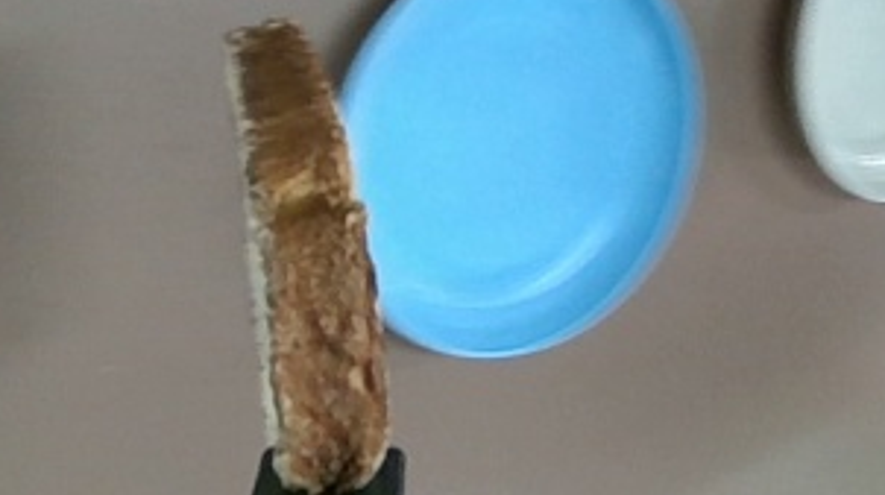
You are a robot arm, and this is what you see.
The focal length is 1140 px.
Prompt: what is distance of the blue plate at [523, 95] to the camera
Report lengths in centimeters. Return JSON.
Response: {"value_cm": 54.0}

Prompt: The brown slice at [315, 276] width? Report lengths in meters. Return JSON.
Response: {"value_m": 0.016}

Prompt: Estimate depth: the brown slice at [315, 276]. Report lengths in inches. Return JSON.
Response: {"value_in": 5.8}

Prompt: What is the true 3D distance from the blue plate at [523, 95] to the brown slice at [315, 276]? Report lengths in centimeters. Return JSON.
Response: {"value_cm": 40.0}

